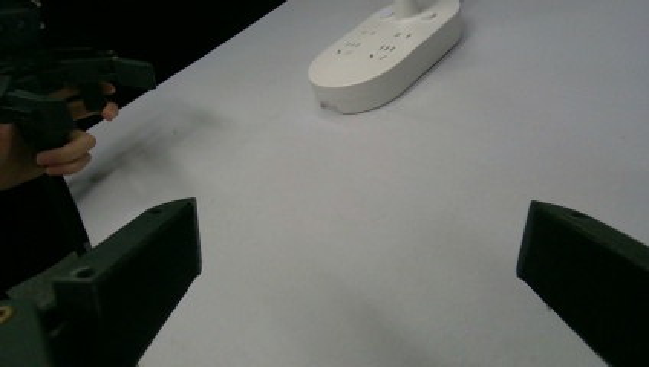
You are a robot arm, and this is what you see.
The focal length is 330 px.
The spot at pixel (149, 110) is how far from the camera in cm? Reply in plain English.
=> That's 48.5 centimeters.
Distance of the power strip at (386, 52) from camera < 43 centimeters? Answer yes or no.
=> yes
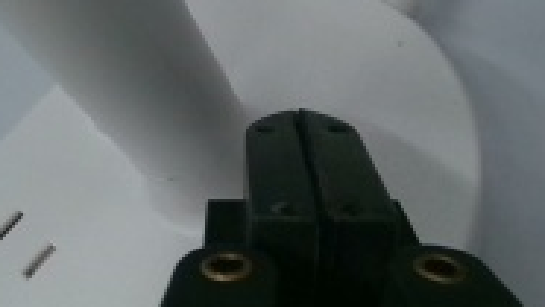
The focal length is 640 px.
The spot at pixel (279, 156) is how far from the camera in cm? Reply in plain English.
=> That's 8.6 centimeters.
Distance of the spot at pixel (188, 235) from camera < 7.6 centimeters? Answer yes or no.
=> no
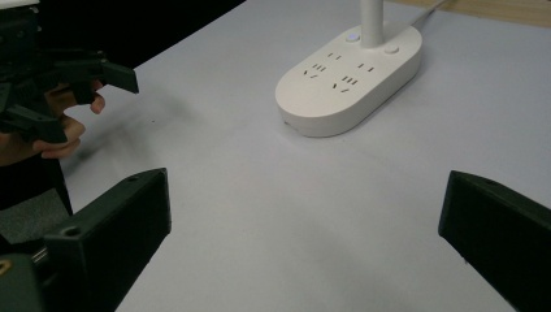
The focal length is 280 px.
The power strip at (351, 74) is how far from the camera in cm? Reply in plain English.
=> That's 28.7 centimeters.
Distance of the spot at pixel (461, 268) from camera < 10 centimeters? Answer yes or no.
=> no
